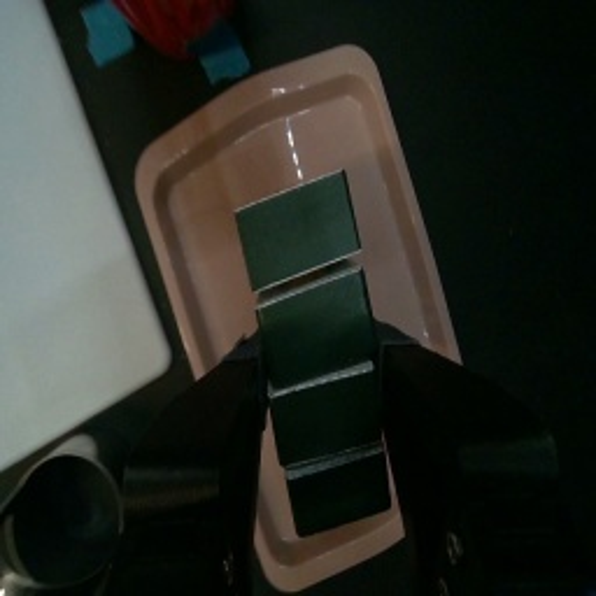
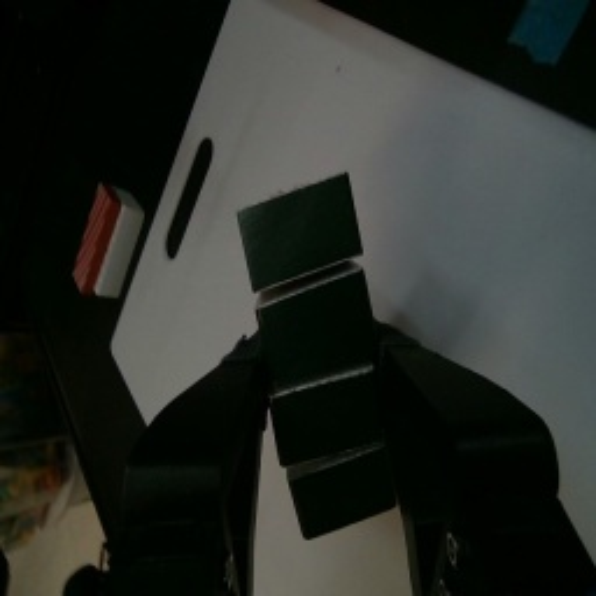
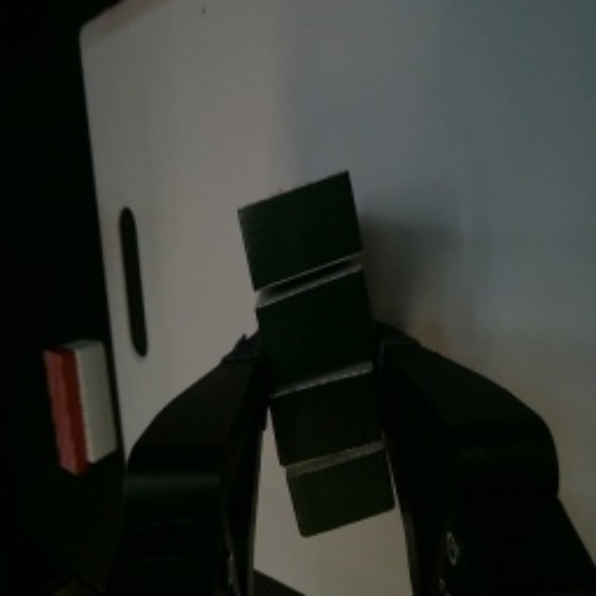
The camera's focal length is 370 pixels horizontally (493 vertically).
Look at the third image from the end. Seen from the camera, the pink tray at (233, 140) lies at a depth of 21 centimeters.
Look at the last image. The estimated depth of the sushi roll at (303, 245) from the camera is 11 centimeters.
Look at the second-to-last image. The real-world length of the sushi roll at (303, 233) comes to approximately 3 centimeters.
